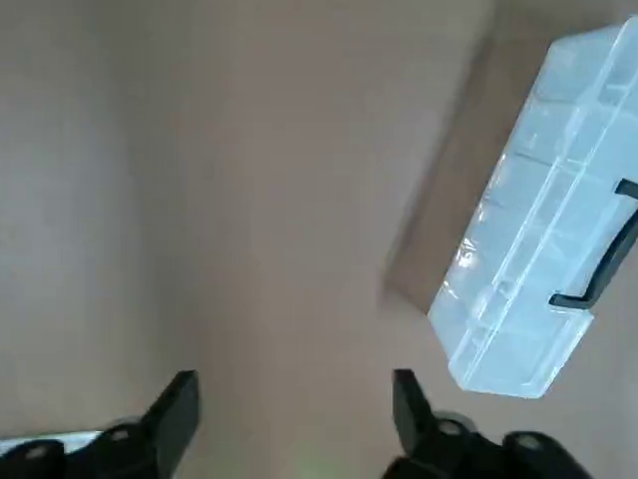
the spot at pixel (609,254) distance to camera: 35.8 cm
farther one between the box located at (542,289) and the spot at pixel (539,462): The box located at (542,289)
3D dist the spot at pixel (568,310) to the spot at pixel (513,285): 7.5 cm
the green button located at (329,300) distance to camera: No green button in view
